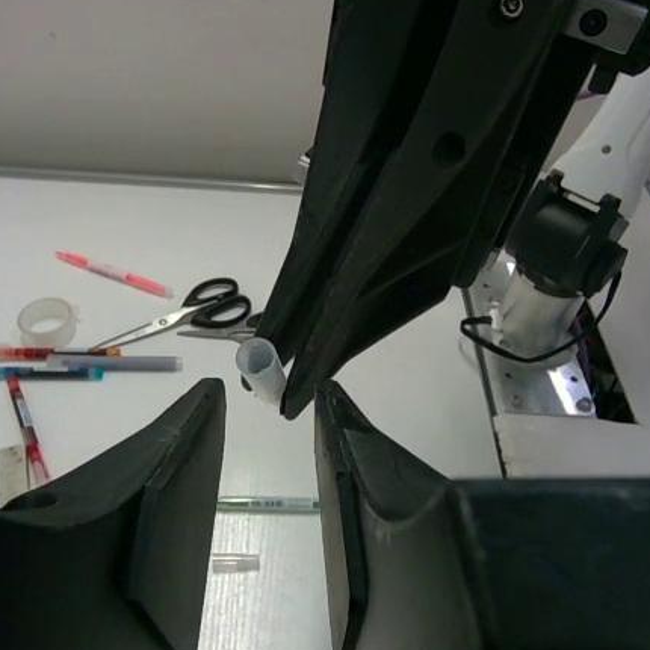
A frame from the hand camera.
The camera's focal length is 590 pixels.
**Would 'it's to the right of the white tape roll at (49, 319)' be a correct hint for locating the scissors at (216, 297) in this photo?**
Yes.

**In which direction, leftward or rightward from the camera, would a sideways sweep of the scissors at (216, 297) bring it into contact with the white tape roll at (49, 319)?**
Leftward.

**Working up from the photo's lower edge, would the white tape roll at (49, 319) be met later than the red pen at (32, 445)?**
Yes.

